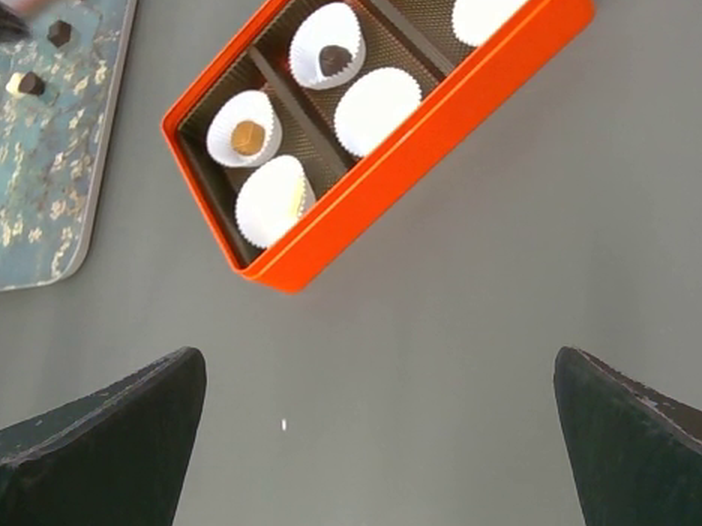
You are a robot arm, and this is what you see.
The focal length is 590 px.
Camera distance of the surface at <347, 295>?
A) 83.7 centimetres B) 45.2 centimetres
B
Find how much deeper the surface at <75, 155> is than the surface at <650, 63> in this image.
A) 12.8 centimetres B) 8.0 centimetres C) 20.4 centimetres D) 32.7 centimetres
D
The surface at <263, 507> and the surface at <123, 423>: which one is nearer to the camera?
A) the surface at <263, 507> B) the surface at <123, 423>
B
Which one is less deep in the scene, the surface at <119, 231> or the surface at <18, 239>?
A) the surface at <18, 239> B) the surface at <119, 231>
B
